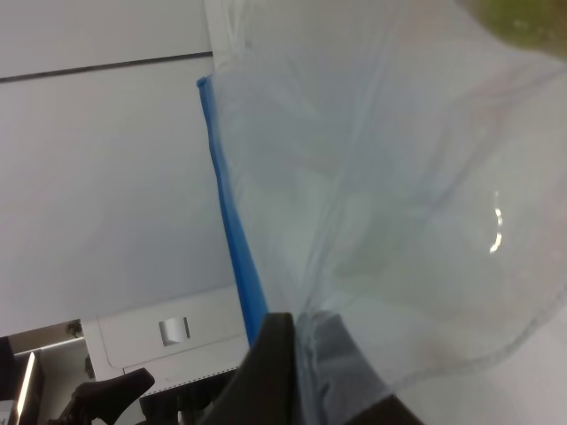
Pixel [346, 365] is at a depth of 9.3 centimeters.
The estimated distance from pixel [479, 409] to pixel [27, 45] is 54.1 centimeters.
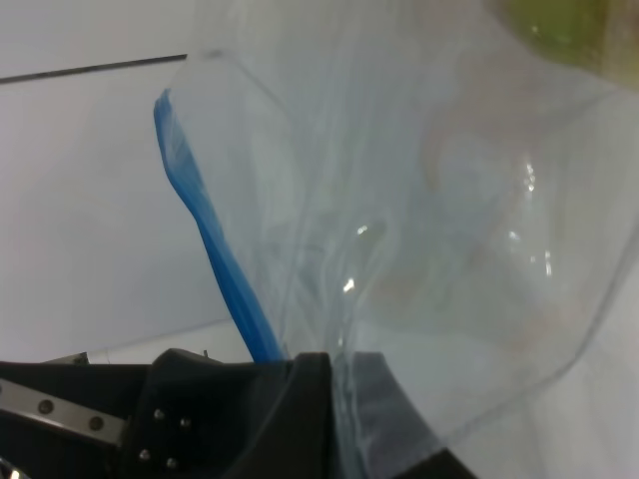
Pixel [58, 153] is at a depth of 61.4 centimeters.
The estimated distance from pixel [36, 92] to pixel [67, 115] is 3.3 centimeters.
